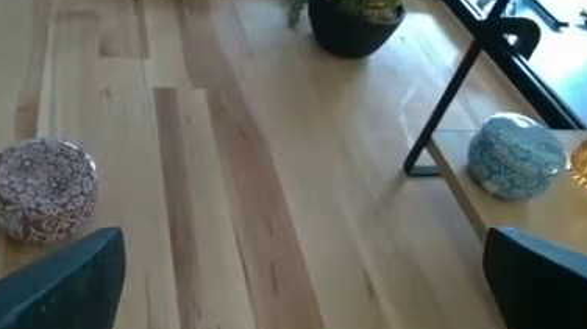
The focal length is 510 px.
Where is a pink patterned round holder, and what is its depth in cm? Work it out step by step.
Position in the image: (41, 176)
Edges: (41, 139), (41, 244)
Apparent span = 244 − 139 = 105 px
Real span ≈ 6.5 cm
Depth = focal length × real span / apparent span = 510 × 6.5 / 105 = 31.6 cm
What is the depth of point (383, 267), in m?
0.357
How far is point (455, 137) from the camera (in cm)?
40.2
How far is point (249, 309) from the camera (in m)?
0.312
